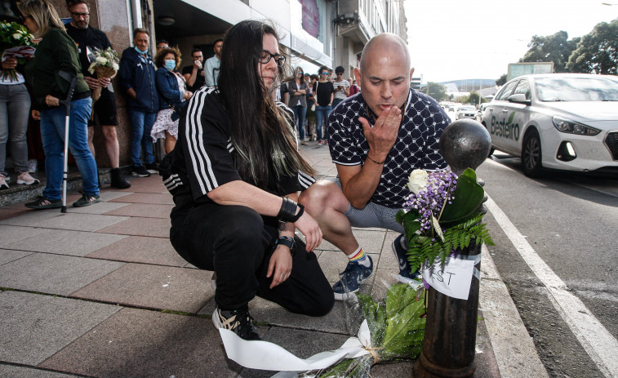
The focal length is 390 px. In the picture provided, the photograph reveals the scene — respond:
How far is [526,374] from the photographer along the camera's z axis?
5.65 ft

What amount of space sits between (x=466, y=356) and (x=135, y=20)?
7087 mm

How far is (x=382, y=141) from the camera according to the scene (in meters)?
2.00

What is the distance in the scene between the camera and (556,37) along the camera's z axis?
6838cm

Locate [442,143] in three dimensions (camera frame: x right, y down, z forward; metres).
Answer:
(0.54, -0.18, 1.56)

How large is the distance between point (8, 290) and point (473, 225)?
2.75 m

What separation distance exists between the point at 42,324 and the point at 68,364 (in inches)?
19.0

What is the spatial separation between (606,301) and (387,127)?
1.84 metres

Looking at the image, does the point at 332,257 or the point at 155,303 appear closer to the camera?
the point at 155,303

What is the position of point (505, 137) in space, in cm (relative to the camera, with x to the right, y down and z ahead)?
(377, -98, 745)

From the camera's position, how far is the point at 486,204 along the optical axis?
4926 millimetres

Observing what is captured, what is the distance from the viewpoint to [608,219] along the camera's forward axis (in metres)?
4.11

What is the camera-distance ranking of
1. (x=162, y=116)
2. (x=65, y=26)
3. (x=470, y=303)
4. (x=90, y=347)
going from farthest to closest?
(x=162, y=116) → (x=65, y=26) → (x=90, y=347) → (x=470, y=303)

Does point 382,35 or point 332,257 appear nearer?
point 382,35

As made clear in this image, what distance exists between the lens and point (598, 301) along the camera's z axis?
2.42m

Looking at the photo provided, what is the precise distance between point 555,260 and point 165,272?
2.98 metres

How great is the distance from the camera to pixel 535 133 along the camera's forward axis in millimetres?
6320

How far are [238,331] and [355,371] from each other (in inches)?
22.9

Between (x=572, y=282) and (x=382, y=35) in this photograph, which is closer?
(x=382, y=35)

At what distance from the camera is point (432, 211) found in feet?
4.85

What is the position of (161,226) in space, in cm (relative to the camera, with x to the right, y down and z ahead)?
(-146, 37, 385)

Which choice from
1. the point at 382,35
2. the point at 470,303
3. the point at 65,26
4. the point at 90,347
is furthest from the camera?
the point at 65,26

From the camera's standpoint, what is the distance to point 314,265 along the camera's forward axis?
221cm
